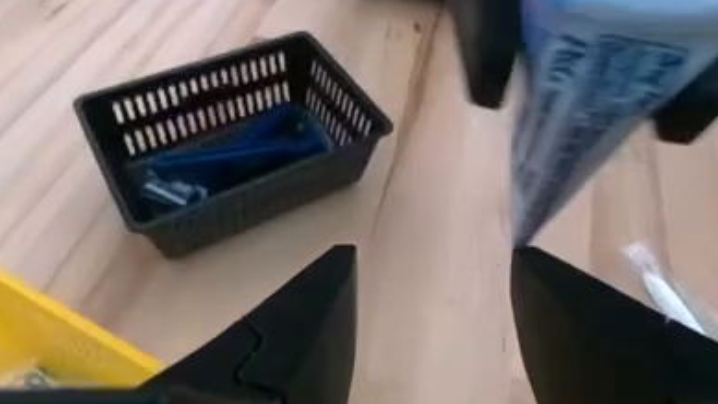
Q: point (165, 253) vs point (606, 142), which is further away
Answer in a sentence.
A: Point (165, 253), it's more distant.
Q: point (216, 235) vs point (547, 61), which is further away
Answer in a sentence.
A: Point (216, 235), it's more distant.
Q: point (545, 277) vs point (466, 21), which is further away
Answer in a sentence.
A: Point (545, 277), it's more distant.
